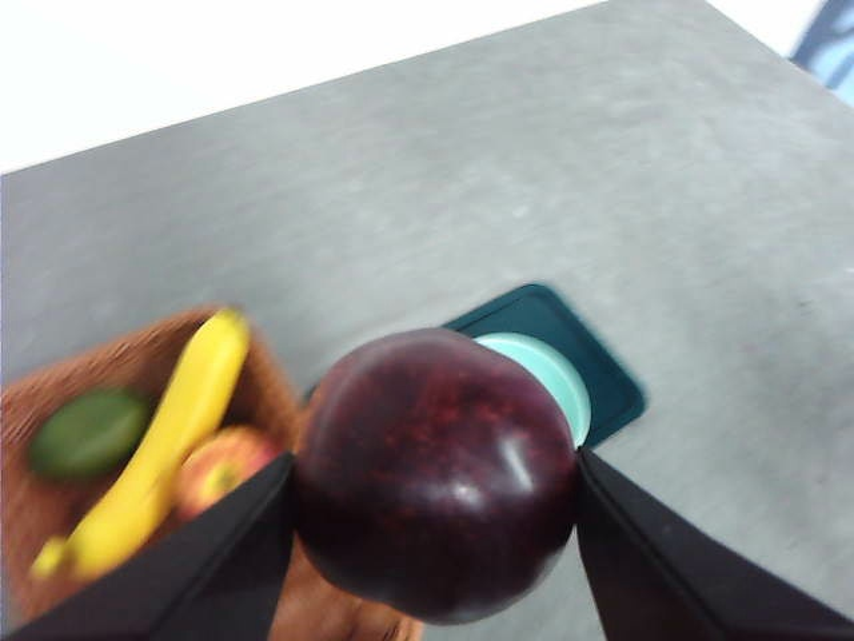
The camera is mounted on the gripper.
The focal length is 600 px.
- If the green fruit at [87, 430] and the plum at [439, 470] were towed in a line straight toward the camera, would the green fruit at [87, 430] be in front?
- No.
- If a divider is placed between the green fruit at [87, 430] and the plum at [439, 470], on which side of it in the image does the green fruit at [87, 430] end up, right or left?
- Left.
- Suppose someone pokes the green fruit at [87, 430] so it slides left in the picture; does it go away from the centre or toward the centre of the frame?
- Away from the centre.
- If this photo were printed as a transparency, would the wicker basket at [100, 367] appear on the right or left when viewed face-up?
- Left.
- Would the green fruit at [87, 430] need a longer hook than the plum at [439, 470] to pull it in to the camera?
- Yes.
